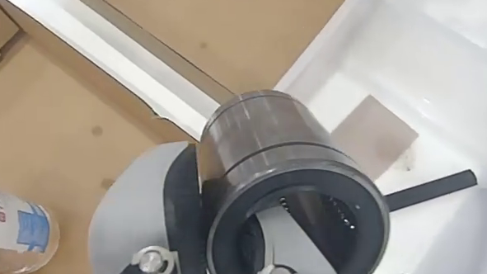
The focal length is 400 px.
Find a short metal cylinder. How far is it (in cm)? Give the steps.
Pixel: (267, 152)
Opposite edges: (205, 203), (375, 187)
Size in the image = √((375 − 205)² + (203 − 187)²) = 171 px
Physical size ≈ 5.1 cm
Depth = focal length × physical size / size in the image = 400 × 5.1 / 171 = 11.9 cm
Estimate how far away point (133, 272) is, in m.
0.095
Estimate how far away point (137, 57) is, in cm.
42.1
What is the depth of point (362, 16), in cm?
32.5
